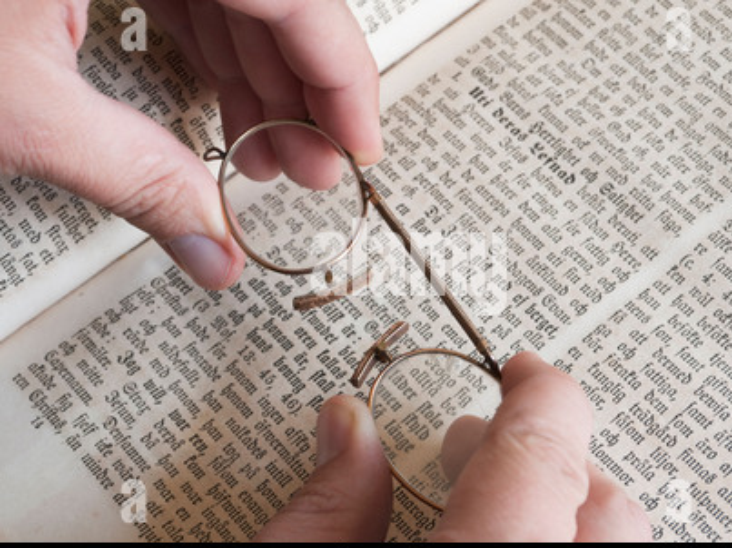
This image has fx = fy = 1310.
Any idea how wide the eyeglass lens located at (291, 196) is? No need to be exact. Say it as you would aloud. Four centimetres.
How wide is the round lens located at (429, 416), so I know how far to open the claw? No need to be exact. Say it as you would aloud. Four centimetres.
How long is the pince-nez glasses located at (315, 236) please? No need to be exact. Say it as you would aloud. Ten centimetres.
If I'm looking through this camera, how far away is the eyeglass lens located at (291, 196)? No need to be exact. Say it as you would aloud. Thirty-five centimetres.
